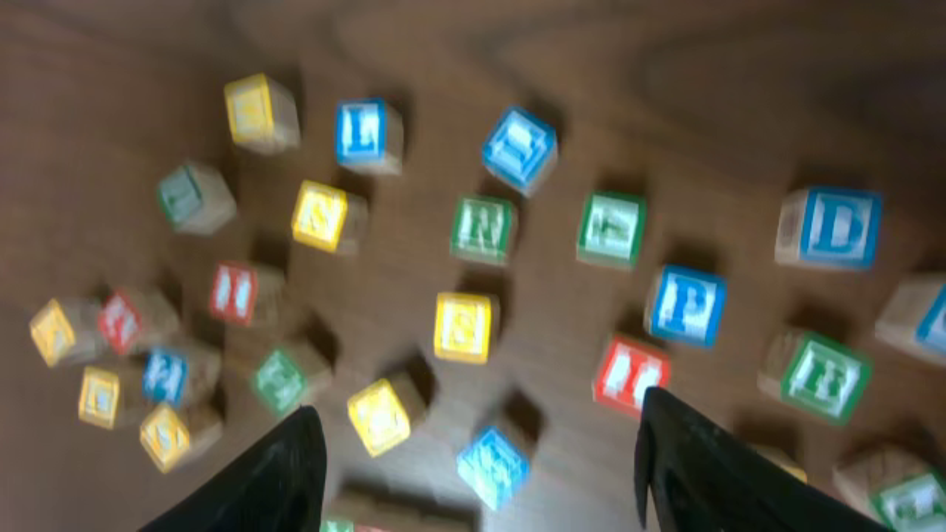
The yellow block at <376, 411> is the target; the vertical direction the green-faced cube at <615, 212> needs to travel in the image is down.
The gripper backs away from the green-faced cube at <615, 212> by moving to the left.
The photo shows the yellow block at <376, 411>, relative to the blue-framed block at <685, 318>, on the left.
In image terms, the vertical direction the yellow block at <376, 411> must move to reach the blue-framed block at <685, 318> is up.
